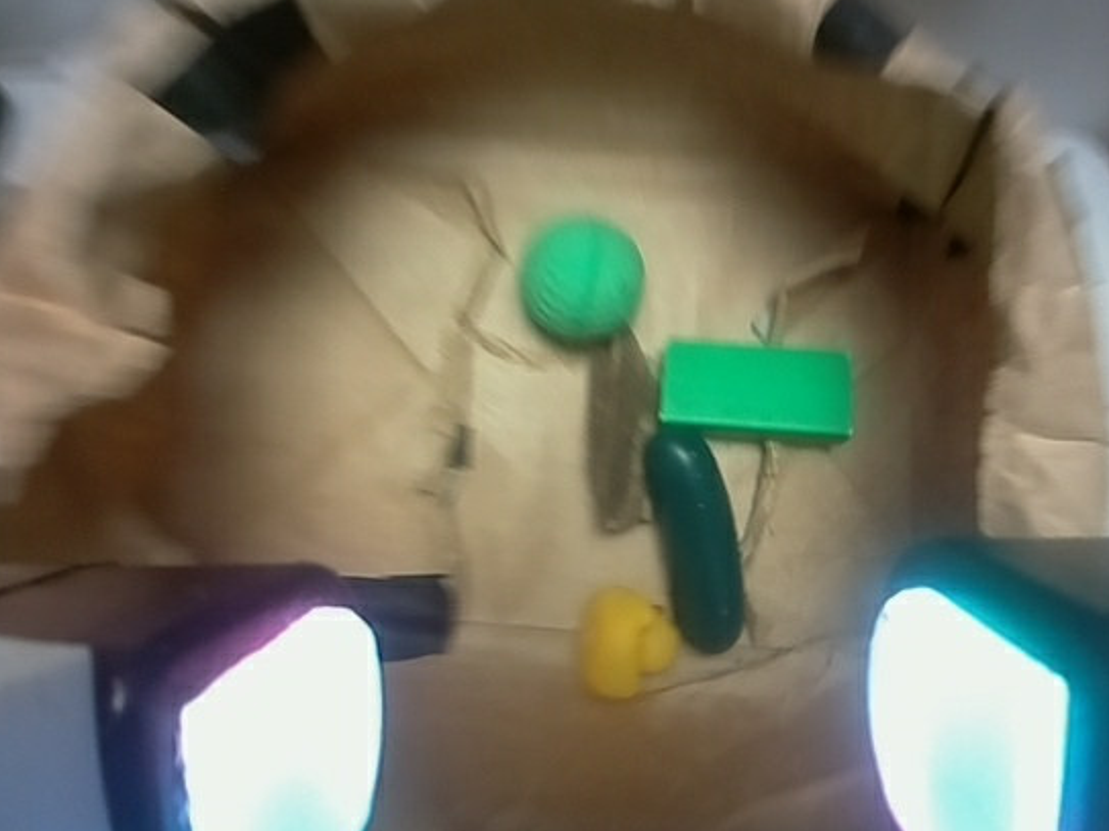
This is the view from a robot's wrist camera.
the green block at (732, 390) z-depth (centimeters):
21
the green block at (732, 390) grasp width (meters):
0.03
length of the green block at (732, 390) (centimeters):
6
